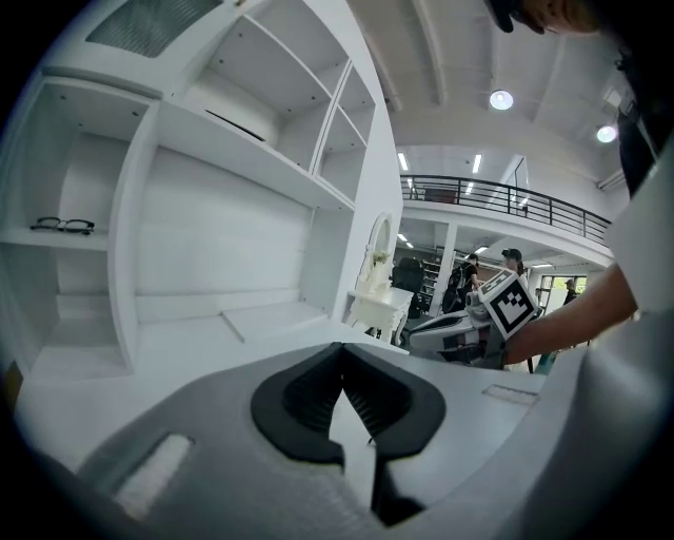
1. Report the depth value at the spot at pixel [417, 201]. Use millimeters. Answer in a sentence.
In camera coordinates, the spot at pixel [417, 201] has a depth of 3817 millimeters.
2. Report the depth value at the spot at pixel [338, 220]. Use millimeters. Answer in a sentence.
In camera coordinates, the spot at pixel [338, 220] has a depth of 730 millimeters.
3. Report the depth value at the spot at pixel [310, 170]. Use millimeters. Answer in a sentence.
In camera coordinates, the spot at pixel [310, 170] has a depth of 428 millimeters.
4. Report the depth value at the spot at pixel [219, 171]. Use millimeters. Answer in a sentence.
In camera coordinates, the spot at pixel [219, 171] has a depth of 410 millimeters.
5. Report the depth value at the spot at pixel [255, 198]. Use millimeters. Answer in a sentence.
In camera coordinates, the spot at pixel [255, 198] has a depth of 548 millimeters.
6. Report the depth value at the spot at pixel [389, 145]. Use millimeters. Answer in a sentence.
In camera coordinates, the spot at pixel [389, 145] has a depth of 1487 millimeters.
